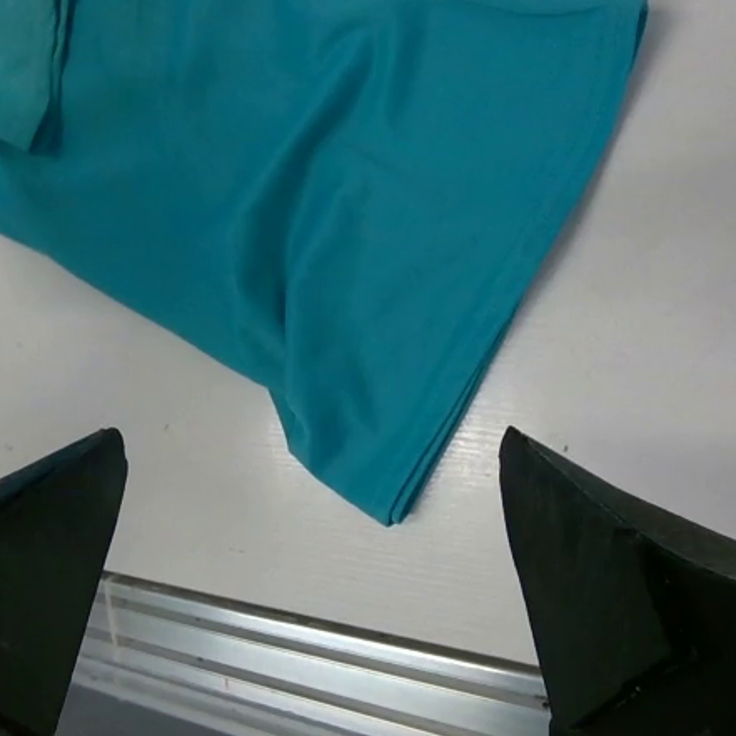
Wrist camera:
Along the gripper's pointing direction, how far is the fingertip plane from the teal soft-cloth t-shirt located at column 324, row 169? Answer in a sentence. Looking down the gripper's axis, the fingertips are behind the teal soft-cloth t-shirt located at column 324, row 169 by 21.9 centimeters.
